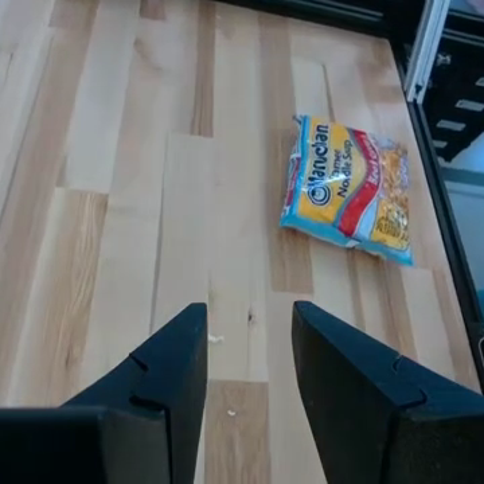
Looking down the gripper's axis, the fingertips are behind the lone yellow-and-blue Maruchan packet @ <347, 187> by 10.7 inches.
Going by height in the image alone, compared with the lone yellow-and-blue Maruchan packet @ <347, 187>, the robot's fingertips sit lower.
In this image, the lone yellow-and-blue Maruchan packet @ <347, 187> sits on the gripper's right.
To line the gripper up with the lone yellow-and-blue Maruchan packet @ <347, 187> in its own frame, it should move 4.3 inches to the right and 1.0 inches down.
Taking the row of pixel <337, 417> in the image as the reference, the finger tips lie above it.
